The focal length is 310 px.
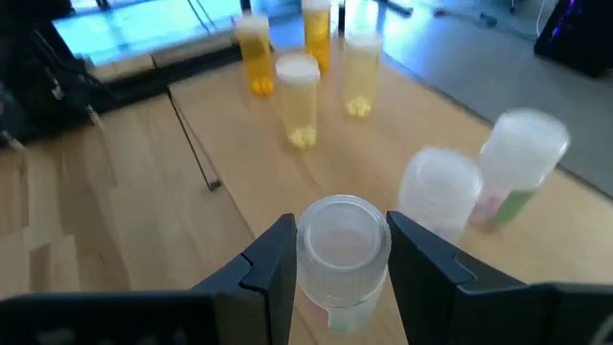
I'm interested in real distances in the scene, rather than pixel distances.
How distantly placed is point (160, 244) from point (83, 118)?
28.2cm

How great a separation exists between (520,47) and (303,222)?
286.7 centimetres

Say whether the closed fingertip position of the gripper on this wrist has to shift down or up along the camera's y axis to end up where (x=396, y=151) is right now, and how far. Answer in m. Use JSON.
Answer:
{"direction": "up", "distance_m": 0.034}

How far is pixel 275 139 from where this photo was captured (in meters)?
0.236

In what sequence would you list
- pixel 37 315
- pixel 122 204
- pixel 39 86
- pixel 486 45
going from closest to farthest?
1. pixel 37 315
2. pixel 122 204
3. pixel 39 86
4. pixel 486 45

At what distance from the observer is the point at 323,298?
0.347ft

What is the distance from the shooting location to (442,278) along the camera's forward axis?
0.064 m

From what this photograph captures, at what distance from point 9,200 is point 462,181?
51.3cm

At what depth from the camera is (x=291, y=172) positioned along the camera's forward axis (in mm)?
214

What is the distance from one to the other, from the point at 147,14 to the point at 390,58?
2.233m

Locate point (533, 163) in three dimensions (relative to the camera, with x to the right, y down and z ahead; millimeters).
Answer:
(106, -5, 147)

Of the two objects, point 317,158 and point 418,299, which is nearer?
point 418,299

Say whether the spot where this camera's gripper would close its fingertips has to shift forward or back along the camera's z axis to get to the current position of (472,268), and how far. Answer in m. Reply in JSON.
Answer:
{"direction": "back", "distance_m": 0.043}

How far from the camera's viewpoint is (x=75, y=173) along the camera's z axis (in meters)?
0.415

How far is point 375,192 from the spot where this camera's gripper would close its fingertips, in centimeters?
9.5

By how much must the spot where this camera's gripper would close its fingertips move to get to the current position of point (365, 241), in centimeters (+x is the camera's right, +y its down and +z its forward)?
(0.6, 0.4, -0.9)

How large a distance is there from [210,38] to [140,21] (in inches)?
104.57

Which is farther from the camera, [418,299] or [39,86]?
[39,86]

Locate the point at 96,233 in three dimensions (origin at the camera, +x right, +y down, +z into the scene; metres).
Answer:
(-0.249, 0.069, 0.353)

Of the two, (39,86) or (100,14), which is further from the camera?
(100,14)

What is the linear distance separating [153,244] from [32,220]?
6.37 inches

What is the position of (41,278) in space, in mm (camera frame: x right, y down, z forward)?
(-280, 109, 318)

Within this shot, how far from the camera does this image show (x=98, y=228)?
0.357 m

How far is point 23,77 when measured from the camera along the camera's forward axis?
0.432 m

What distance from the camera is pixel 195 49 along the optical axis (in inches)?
24.39

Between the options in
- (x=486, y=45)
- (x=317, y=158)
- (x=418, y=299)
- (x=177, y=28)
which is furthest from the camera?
(x=177, y=28)

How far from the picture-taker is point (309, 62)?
19.1cm
